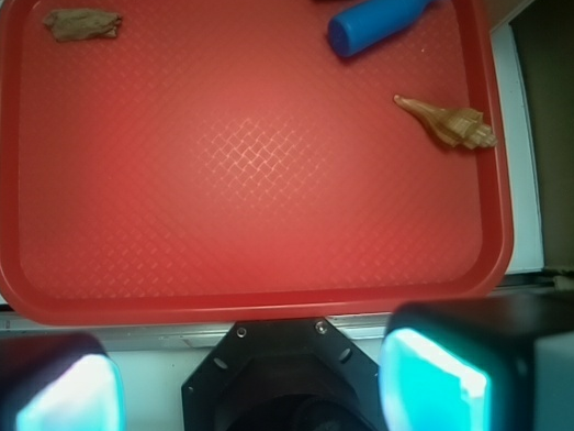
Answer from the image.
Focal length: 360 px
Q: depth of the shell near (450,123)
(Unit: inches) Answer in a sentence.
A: Along the camera's viewing axis, the shell near (450,123) is 12.2 inches out.
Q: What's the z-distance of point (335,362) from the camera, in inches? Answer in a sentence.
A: Point (335,362) has a depth from the camera of 11.2 inches.
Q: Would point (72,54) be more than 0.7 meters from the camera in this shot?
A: No.
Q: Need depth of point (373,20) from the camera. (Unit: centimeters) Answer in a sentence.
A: In this image, the depth of point (373,20) is roughly 30.2 centimeters.
